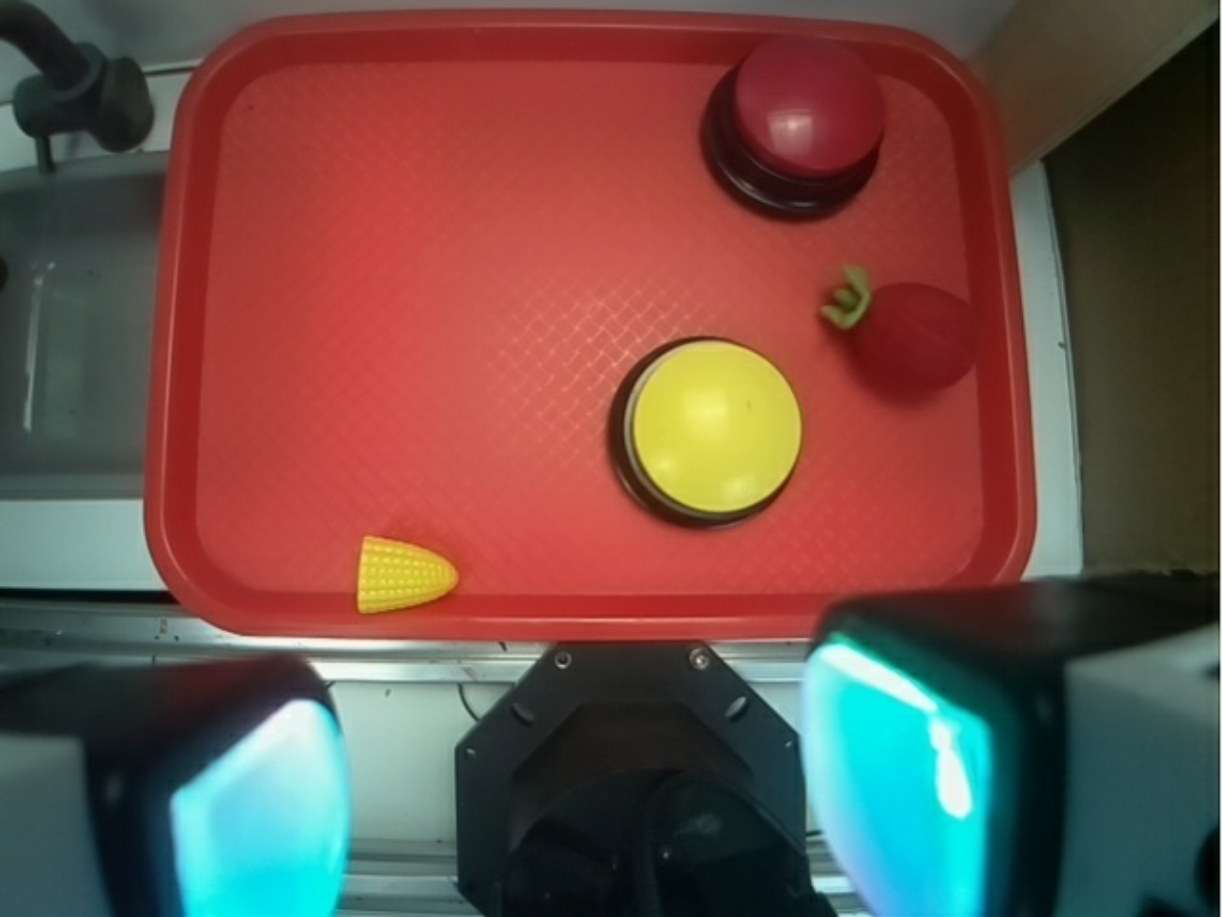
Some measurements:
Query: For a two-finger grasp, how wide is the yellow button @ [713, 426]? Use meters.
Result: 0.070 meters
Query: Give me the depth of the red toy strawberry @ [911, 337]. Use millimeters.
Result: 257 millimeters
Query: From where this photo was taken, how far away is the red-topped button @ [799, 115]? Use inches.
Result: 10.4 inches
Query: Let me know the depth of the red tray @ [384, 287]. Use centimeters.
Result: 29.2 centimeters
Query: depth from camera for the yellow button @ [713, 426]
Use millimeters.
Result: 256 millimeters
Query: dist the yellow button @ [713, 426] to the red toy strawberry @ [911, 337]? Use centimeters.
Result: 9.2 centimeters
